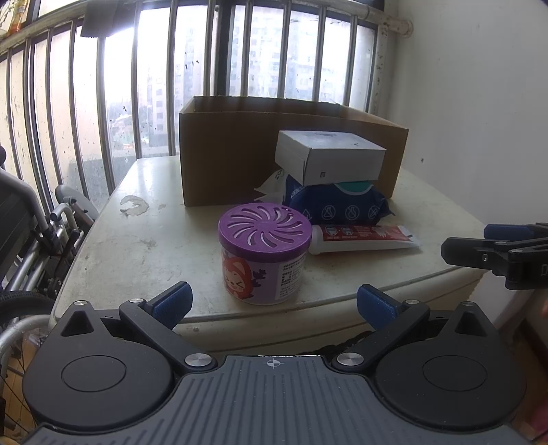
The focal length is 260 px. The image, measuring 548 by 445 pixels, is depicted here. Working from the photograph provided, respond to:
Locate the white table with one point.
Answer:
(137, 240)

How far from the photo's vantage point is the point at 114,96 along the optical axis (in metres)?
0.69

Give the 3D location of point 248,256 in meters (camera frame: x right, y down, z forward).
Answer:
(-0.010, 0.016, 0.143)

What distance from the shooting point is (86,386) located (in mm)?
42

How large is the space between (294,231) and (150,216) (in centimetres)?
17.3

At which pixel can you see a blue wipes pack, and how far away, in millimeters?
(336, 205), 216 millimeters

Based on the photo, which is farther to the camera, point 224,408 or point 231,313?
point 231,313

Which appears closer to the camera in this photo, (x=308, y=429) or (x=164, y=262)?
(x=308, y=429)

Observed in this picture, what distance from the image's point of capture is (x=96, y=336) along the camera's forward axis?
0.06 meters

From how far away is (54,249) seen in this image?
1.176ft

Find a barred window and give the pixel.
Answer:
[206,51]

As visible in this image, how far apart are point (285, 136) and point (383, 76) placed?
1246 mm

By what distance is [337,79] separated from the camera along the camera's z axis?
3.300ft

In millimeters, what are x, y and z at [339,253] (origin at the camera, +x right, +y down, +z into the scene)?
(63, 23, 216)

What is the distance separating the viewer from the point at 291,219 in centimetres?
17.0

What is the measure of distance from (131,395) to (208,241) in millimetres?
182

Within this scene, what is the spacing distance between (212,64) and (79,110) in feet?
1.69

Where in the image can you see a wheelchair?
(31, 223)

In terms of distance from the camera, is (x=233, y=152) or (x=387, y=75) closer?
(x=233, y=152)

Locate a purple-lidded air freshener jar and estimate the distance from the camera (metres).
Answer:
[264,250], 0.141 metres

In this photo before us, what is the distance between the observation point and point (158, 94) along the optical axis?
2.493ft

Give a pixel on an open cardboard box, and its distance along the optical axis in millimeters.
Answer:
(240, 151), 231 millimeters

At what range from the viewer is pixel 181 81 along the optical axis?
30.80 inches
